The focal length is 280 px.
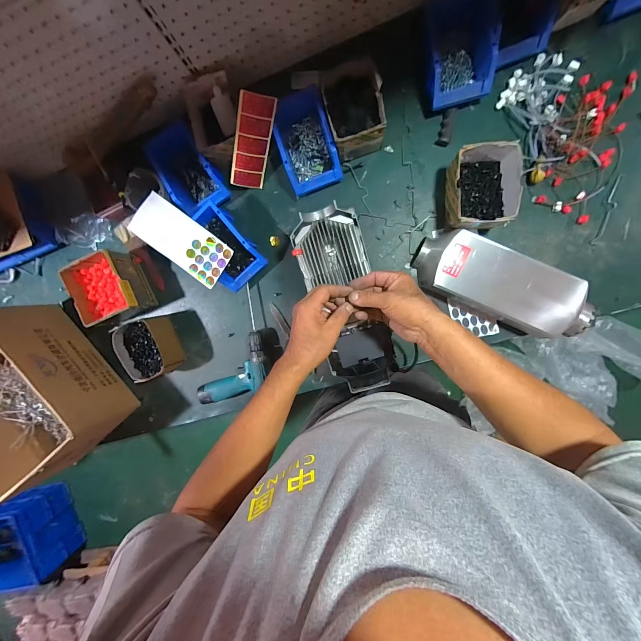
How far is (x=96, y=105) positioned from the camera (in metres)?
0.594

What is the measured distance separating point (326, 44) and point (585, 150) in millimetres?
597

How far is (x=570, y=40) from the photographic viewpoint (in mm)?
590

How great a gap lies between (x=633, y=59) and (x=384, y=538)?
987 mm

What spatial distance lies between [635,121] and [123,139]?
43.17 inches

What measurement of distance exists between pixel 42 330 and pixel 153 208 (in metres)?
0.415

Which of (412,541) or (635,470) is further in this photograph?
(635,470)

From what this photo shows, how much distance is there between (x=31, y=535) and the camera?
1516 mm

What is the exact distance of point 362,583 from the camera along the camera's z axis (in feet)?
0.538

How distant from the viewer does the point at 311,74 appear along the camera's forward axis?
0.606m

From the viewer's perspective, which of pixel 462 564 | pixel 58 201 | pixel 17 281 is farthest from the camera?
pixel 17 281

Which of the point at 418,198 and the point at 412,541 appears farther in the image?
the point at 418,198

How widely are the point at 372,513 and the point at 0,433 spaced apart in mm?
998

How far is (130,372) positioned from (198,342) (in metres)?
0.172

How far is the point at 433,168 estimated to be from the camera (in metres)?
0.639

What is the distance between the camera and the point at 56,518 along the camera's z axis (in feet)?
5.188

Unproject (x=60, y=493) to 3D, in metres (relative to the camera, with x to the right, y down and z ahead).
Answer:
(-1.467, 0.976, 1.593)

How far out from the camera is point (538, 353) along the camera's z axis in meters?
1.224

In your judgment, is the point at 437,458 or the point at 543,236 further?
the point at 543,236

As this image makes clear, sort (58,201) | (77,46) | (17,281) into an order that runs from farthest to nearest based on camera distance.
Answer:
(17,281), (58,201), (77,46)

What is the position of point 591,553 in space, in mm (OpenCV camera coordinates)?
(156, 134, 162)

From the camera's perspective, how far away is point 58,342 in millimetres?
705

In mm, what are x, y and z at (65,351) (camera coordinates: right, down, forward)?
(-636, 76, 702)
